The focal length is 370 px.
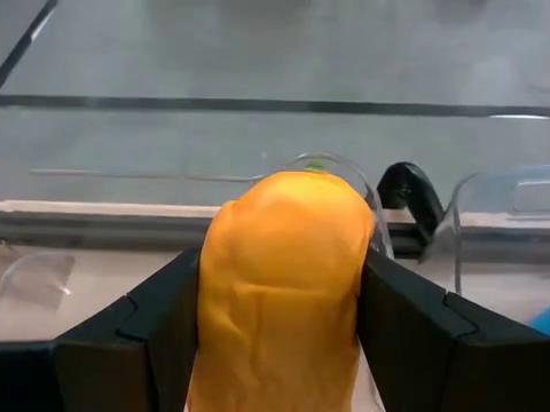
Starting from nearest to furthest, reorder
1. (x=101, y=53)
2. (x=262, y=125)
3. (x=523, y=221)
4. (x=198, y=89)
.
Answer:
(x=523, y=221)
(x=262, y=125)
(x=198, y=89)
(x=101, y=53)

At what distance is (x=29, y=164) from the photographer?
4.575ft

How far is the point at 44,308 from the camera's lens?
0.24 m

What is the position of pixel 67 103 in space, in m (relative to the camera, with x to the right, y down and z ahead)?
(-0.941, -0.464, 1.608)

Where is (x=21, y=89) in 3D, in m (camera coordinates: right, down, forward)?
(-1.196, -0.548, 1.652)

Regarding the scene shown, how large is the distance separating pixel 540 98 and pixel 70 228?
82.76 inches

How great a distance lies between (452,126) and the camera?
164.4cm

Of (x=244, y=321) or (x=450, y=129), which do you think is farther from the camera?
(x=450, y=129)

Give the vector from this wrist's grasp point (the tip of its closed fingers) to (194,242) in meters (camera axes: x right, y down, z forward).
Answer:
(-0.061, 0.009, 0.161)

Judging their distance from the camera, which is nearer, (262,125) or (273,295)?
(273,295)

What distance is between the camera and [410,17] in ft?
7.05

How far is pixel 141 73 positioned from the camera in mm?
1754

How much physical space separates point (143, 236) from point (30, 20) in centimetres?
238.2

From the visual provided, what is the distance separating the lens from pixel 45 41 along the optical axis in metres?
1.88

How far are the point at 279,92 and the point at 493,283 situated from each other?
1.56m

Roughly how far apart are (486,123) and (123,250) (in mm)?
1778

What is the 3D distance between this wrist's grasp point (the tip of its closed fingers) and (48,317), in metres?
0.21

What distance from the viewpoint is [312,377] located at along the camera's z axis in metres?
0.09

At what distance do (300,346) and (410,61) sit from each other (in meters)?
2.09

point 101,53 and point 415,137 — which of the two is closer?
point 415,137

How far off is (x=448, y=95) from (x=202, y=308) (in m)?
1.94

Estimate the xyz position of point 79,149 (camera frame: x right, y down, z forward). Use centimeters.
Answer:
(-79.5, -23.1, 145.4)

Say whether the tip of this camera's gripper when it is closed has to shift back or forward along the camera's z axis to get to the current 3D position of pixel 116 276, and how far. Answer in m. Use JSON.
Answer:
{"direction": "forward", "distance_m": 0.151}

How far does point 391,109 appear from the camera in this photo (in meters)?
1.69

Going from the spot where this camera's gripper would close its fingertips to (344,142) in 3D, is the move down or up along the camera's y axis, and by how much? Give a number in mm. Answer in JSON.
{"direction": "up", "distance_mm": 277}

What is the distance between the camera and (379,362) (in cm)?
9.3

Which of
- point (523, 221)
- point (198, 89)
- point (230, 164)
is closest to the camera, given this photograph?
point (523, 221)
